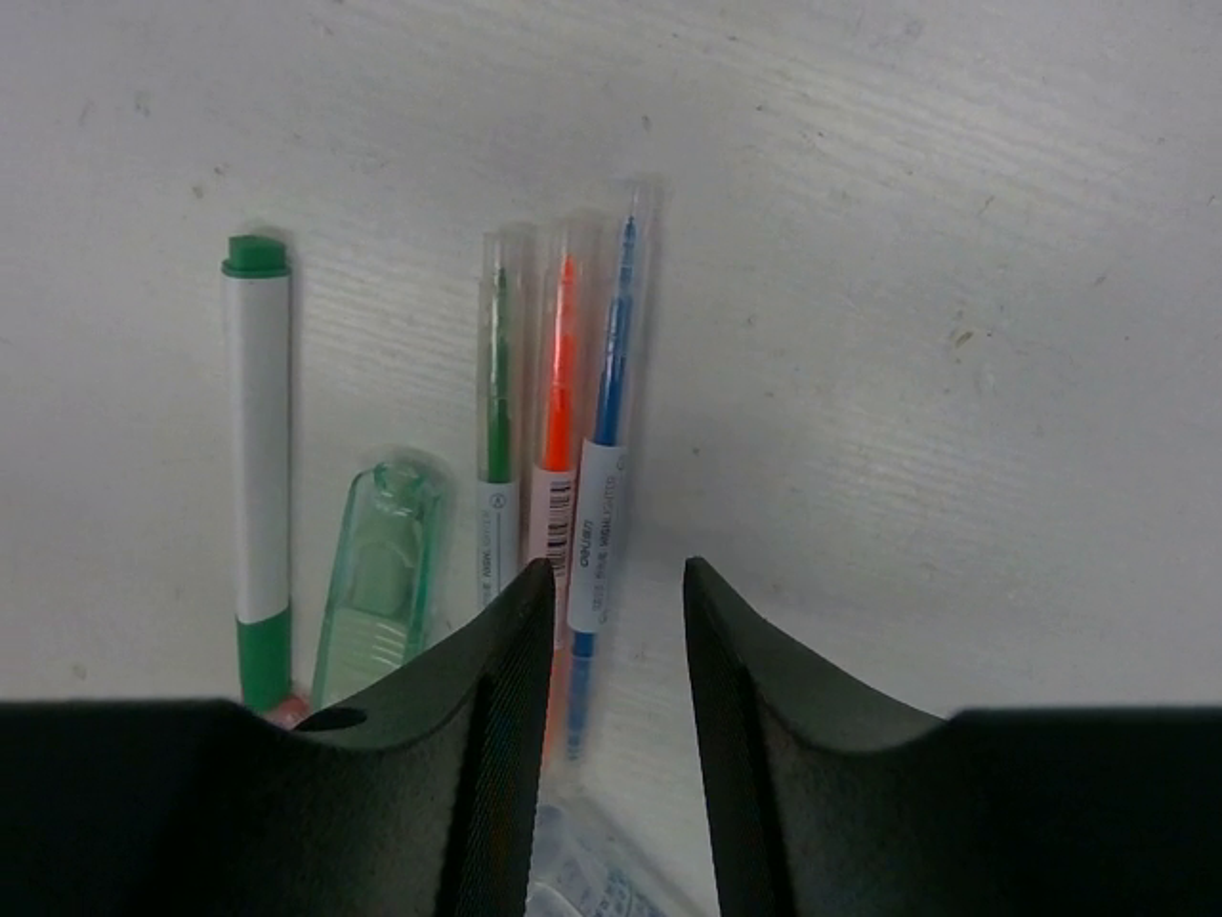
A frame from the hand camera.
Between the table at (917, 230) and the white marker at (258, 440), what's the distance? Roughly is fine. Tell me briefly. It comes to 148mm.
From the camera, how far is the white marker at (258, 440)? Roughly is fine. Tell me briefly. 170mm, roughly.
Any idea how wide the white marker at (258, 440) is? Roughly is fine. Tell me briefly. That'd be about 12mm.
